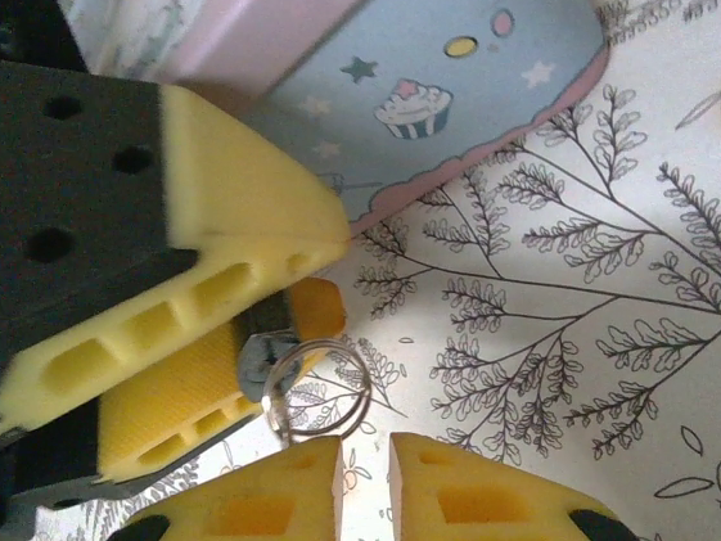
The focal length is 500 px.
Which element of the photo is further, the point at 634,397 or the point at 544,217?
the point at 544,217

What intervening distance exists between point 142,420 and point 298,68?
0.248 feet

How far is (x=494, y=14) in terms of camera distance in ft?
0.297

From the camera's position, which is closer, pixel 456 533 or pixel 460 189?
pixel 456 533

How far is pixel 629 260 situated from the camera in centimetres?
10.0

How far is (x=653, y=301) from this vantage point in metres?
0.096

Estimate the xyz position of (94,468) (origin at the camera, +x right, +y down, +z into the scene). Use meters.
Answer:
(-0.051, 0.038, 0.096)

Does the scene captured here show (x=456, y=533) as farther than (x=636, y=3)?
No

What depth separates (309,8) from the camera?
83 millimetres

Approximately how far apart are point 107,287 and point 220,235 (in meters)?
0.016

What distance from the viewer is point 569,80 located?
0.357 ft

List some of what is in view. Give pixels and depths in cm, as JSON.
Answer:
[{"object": "small silvery key", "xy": [260, 361], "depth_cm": 9.6}]

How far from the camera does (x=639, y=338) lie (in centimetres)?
9.6

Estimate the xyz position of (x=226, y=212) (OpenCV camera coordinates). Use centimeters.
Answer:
(-1.9, -0.8, 7.3)

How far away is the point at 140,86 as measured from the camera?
82mm

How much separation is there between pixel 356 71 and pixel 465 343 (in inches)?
2.69

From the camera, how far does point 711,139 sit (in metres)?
0.094

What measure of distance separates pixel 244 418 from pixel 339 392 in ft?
0.127
